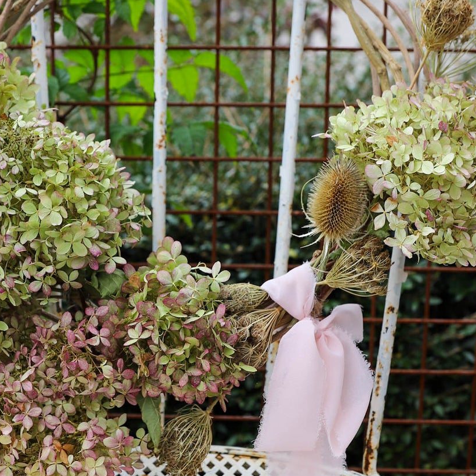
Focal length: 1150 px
Width of the dried seed pod @ x=337, y=200 please.
A. 2.4 centimeters
B. 3.8 centimeters
B. 3.8 centimeters
How much distance separates the camera from the dried seed pod @ x=337, y=200?
A. 74.2 centimeters
B. 137.2 centimeters
A. 74.2 centimeters
What's the distance from my viewpoint to the pink silk ribbon bow?
A. 79.3 centimeters
B. 56.5 centimeters
A. 79.3 centimeters
Need depth of the dried flower wreath from the camera.
A. 160.8 centimeters
B. 73.7 centimeters
B. 73.7 centimeters
